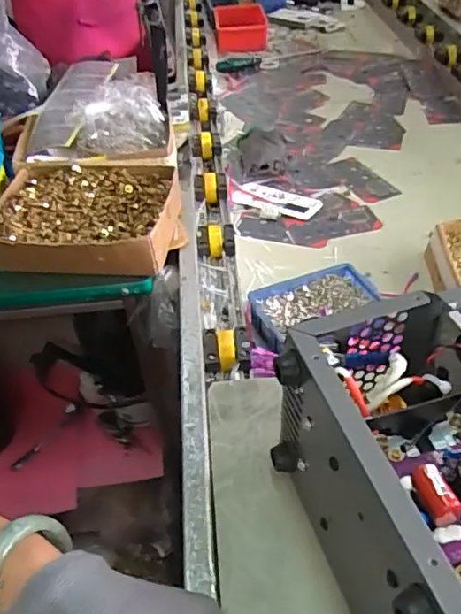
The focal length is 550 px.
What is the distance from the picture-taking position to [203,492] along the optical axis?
44.1 centimetres

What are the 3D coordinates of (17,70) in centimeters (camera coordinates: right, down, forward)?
(-35.5, -39.2, 93.5)

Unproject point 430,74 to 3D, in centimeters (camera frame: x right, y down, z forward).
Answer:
(44.3, -51.3, 124.7)

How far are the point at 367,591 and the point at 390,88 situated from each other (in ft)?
3.75

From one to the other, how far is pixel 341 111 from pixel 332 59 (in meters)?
0.33

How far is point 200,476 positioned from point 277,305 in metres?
0.27

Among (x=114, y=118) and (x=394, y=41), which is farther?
(x=394, y=41)

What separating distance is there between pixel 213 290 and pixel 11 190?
0.30 m

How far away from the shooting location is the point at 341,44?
61.00 inches

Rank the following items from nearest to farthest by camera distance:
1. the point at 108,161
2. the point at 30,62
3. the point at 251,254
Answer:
the point at 108,161 < the point at 251,254 < the point at 30,62

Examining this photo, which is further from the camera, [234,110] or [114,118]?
[234,110]

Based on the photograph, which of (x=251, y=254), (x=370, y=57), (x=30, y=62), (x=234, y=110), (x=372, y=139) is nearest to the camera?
(x=251, y=254)

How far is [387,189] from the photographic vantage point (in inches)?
37.07

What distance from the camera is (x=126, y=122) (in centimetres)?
82.9

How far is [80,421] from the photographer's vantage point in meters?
0.97

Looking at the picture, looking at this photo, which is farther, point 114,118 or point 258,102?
point 258,102

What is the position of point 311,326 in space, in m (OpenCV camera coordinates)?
(0.056, 0.014, 0.375)

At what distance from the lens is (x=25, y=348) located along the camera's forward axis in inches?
36.41

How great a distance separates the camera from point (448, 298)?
39.5cm

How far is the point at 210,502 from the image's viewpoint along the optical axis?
0.43 m

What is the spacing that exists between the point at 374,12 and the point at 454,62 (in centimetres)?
55.8

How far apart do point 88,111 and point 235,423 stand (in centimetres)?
52.1

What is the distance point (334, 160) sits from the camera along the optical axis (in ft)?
3.41
